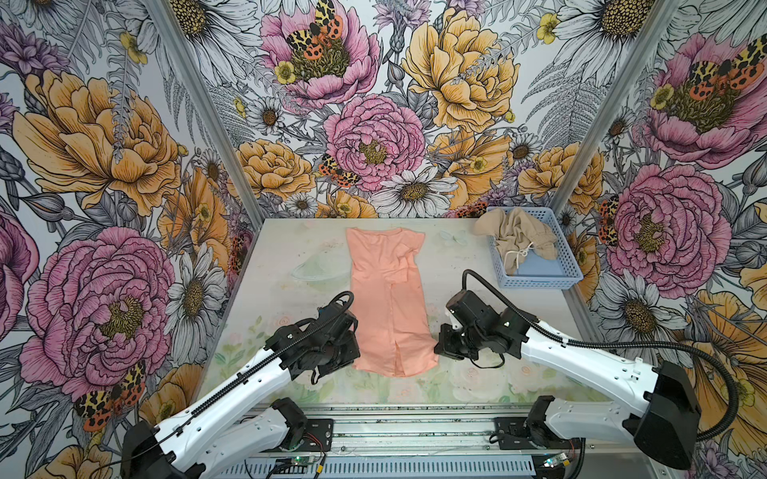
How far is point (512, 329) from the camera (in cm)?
54.8
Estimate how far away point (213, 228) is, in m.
0.962
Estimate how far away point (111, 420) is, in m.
0.611
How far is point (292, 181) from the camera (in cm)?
113.4
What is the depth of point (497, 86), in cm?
88.2
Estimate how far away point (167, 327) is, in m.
0.763
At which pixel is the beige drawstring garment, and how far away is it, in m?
(513, 232), 1.088 m
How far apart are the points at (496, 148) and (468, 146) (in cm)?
10.0
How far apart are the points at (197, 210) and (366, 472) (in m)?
0.831
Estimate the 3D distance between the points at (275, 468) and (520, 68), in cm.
121.6
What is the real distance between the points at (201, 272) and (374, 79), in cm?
75.7
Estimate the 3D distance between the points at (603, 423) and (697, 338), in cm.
36.6
